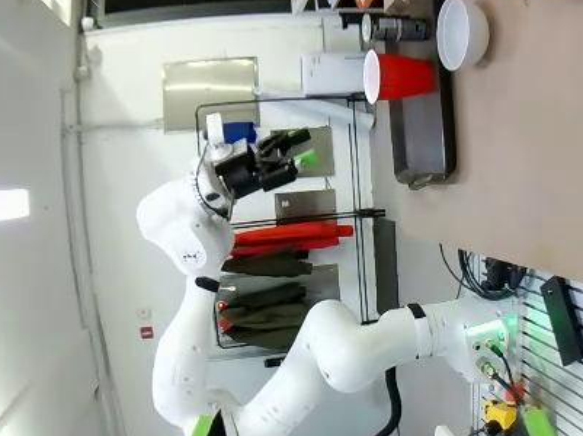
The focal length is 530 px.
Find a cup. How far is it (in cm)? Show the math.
Position in the image: (393, 77)
Opposite edges: (399, 55), (399, 98)
Size in the image = 98 − 55 = 43 px
True size ≈ 7.7 cm
Distance from the camera = focal length × true size ÷ size in the image = 530 × 7.7 ÷ 43 = 94.9 cm
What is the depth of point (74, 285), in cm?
352.2
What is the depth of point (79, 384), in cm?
324.1
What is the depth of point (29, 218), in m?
2.876
